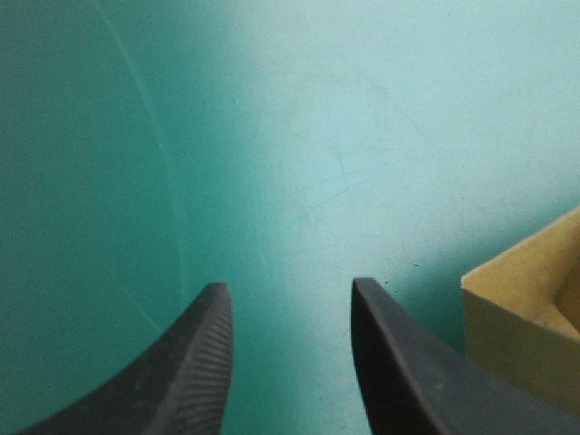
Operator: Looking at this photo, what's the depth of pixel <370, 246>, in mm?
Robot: I'd estimate 389 millimeters.
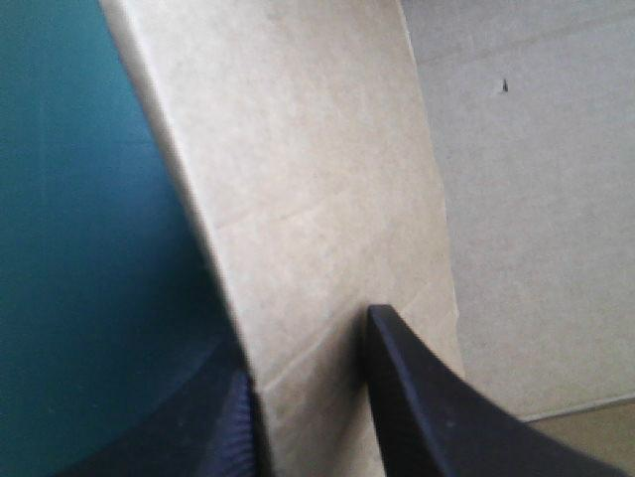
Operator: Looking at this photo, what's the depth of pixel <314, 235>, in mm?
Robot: I'd estimate 108 millimeters.
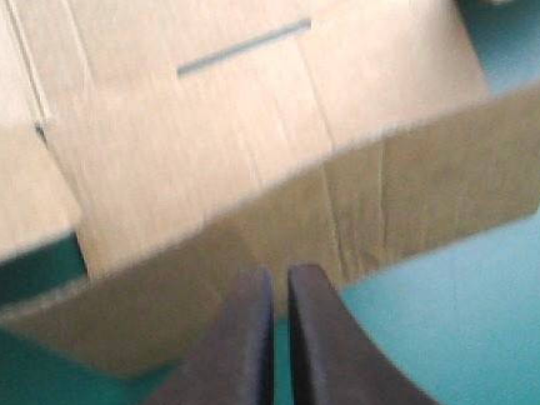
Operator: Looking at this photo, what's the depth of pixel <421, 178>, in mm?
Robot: I'd estimate 187 millimeters.
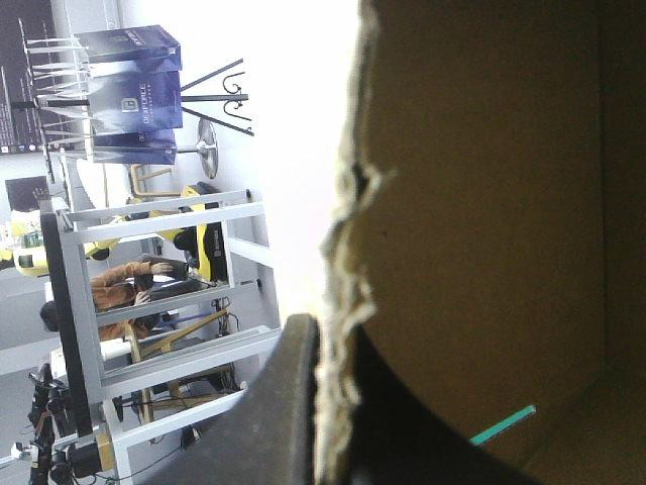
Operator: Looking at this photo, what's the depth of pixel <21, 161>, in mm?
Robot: I'd estimate 3977 millimeters.
